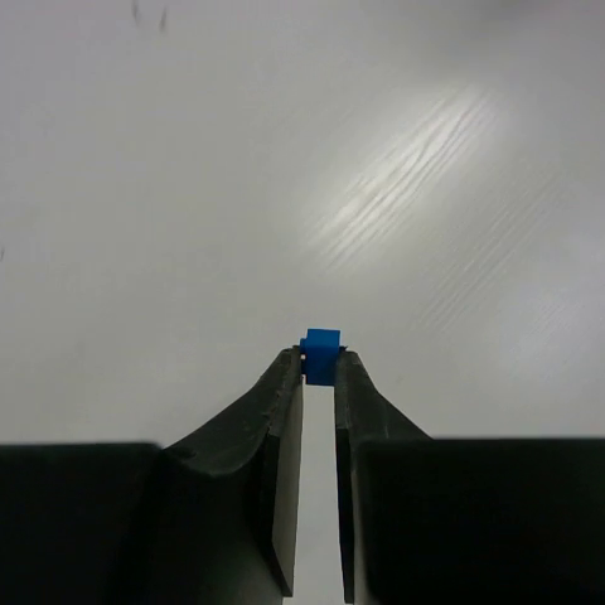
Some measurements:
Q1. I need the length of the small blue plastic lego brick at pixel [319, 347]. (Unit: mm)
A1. 16 mm

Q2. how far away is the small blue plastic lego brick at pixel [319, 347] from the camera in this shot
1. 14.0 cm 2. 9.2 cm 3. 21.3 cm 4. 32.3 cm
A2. 1

